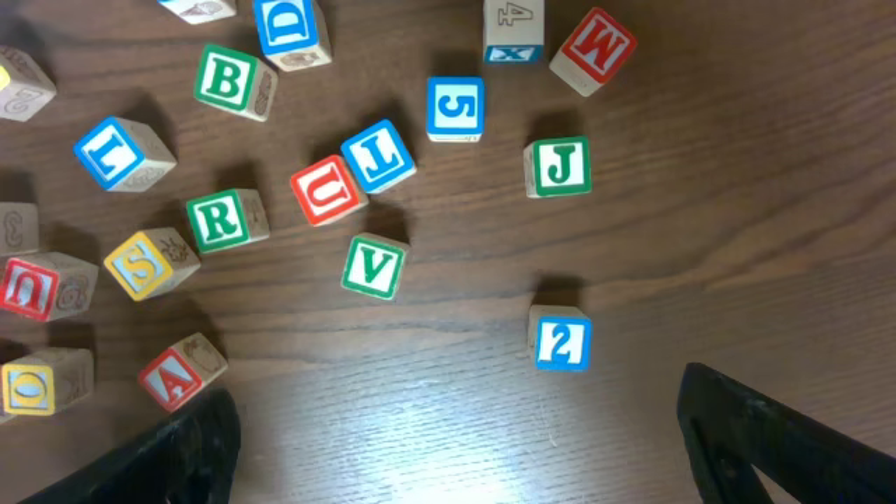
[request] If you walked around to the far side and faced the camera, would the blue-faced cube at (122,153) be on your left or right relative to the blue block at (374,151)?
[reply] right
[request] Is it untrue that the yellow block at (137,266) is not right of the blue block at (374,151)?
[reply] no
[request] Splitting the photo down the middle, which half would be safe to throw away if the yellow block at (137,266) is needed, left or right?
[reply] right
